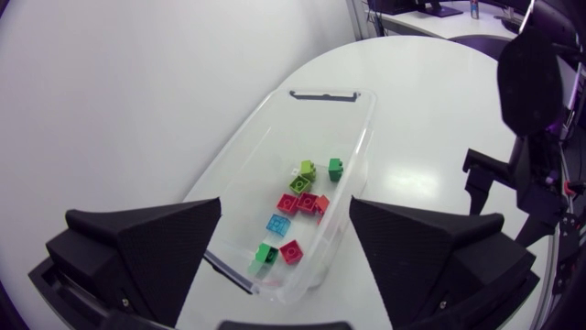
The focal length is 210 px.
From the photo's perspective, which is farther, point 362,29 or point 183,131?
point 362,29

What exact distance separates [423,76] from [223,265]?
0.68m

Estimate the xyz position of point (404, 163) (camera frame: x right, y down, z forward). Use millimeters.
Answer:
(236, 28, 361)

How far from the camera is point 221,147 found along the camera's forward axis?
0.62m

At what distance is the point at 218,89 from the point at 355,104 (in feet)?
1.40

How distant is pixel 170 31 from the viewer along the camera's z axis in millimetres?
406

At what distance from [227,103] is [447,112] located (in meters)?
0.62

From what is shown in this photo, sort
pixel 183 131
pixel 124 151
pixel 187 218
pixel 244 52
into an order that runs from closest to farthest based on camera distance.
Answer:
pixel 187 218
pixel 124 151
pixel 183 131
pixel 244 52

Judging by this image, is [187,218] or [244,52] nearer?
[187,218]

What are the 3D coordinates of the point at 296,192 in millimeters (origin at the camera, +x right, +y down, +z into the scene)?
(22, 79, 383)

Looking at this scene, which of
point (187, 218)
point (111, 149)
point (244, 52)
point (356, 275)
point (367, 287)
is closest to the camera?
point (187, 218)

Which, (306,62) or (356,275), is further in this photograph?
(306,62)

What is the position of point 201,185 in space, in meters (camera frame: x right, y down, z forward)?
(-0.112, 0.049, 0.263)

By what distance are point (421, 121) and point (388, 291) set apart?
1.511 ft

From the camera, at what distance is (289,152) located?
1.308 ft

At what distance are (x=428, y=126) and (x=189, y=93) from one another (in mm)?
602

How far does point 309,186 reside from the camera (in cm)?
39.4

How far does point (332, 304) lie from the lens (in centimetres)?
24.3

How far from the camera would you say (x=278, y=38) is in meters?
0.72

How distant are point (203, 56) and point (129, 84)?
224 millimetres

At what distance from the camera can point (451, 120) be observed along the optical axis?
0.37 m

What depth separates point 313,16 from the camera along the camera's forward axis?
2.857 ft

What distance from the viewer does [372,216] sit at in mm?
82
